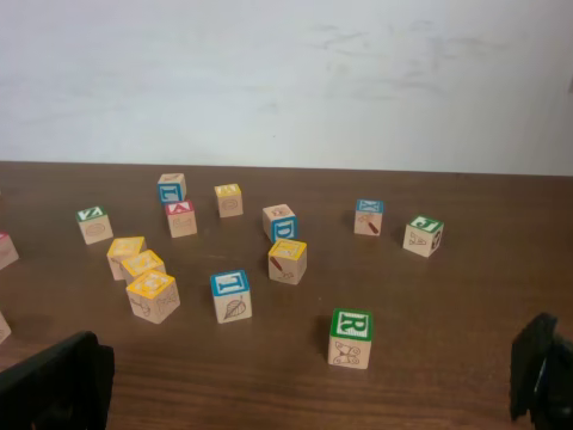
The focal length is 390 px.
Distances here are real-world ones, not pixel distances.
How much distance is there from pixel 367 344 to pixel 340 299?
3.35 inches

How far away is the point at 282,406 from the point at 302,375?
0.029 meters

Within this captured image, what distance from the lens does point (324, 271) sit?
15.84 inches

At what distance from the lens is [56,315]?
350 mm

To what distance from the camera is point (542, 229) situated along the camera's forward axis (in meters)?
0.472

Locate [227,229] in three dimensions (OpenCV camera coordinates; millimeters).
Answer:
(-72, 18, 476)

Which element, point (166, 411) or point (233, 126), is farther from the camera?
point (233, 126)

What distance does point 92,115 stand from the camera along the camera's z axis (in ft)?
2.076

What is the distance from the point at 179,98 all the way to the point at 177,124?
0.043m

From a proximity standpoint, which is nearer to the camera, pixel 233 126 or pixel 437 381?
pixel 437 381

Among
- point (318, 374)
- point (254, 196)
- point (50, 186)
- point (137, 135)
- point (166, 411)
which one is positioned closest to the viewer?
point (166, 411)

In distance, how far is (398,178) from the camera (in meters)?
0.606

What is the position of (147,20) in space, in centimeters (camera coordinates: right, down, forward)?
(-19.9, -27.8, 55.3)

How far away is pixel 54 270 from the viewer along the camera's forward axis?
409mm

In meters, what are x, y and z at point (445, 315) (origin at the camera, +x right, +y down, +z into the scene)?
(0.143, 0.091, 0.345)

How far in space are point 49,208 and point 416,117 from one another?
0.545 metres

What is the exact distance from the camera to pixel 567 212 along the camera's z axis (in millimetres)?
511

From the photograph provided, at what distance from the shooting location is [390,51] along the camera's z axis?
1.802 ft

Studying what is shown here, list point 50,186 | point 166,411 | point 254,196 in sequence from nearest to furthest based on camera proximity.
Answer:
point 166,411 < point 254,196 < point 50,186

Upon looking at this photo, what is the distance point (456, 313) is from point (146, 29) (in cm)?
54.8

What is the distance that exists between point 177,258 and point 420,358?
0.264 metres

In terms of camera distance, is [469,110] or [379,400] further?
[469,110]

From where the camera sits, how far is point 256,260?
41.8 cm
